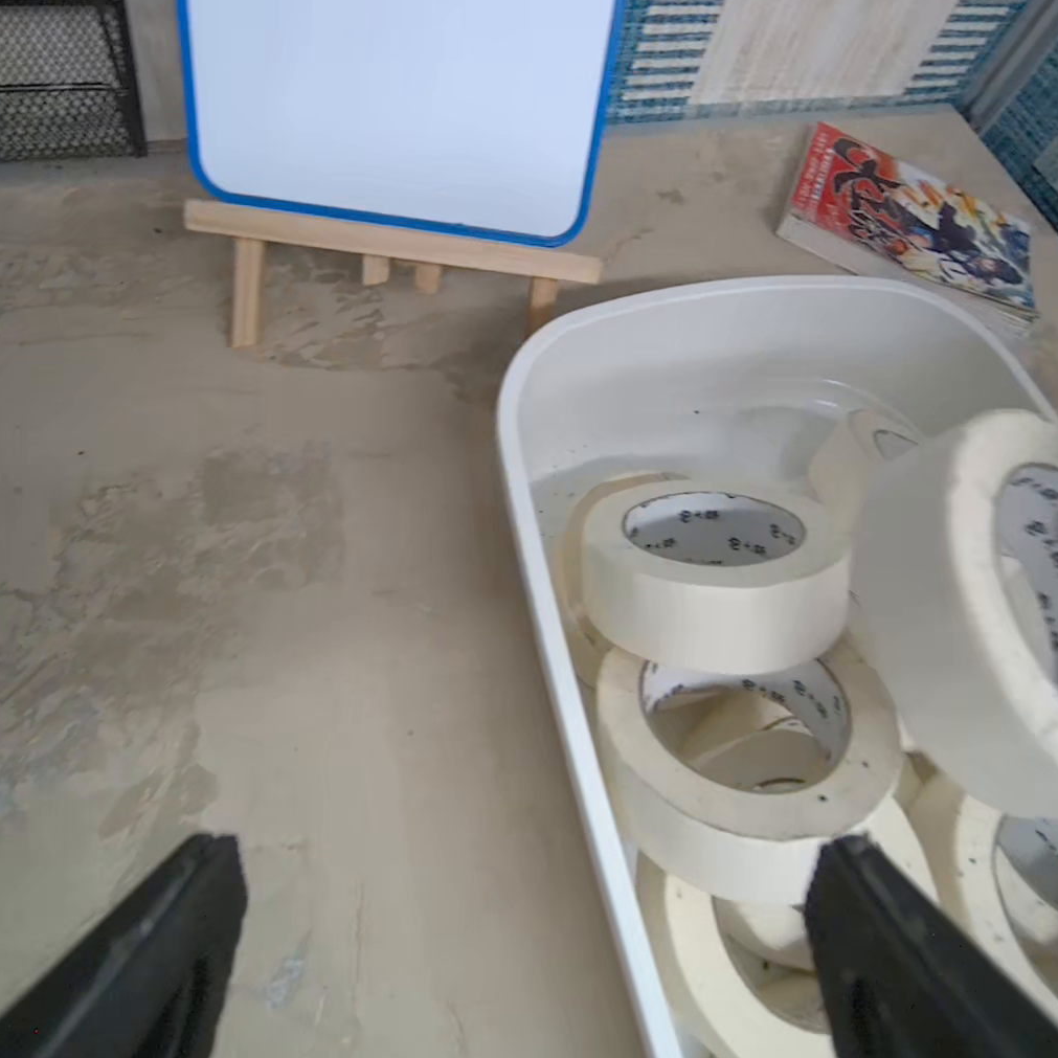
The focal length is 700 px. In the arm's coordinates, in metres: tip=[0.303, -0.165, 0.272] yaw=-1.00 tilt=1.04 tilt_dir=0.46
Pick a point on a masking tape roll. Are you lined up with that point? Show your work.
Masking tape roll: pixel (929, 623)
Going straight down, the gripper lands at: (424, 918)
Error right in the picture ≈ 0.129 m
Error up in the picture ≈ 0.066 m
Picture right, in the arm's axes = (cos(yaw), sin(yaw)) = (cos(-1.00), sin(-1.00)) = (0.540, -0.841)
Picture up, in the arm's axes = (-sin(yaw), cos(yaw)) = (0.841, 0.540)
Move = error right × picture right + error up × picture up = 0.129 × (0.540, -0.841) + 0.066 × (0.841, 0.540) = (0.125, -0.073) m
Goal = tip + move = (0.303, -0.165) + (0.125, -0.073) = (0.428, -0.238) m
Length of the move = √(0.125² + (-0.073)²) = 0.145 m
Lined up (within 0.02 m)? 0.145 ≥ 0.02, so no
